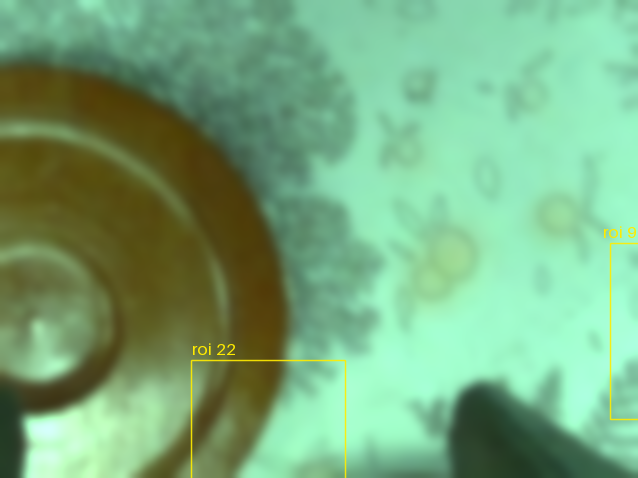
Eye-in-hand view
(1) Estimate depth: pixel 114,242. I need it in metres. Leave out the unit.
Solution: 0.219
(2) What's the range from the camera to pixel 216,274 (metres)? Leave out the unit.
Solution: 0.219
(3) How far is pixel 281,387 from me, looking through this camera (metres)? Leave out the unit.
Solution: 0.233
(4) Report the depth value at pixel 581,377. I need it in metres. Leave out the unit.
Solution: 0.235
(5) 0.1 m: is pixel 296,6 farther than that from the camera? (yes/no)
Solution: Yes.
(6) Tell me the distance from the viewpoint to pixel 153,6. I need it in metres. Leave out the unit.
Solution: 0.221
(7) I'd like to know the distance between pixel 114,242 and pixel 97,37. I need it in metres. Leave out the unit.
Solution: 0.044
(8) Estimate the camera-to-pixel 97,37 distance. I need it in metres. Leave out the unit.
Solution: 0.221
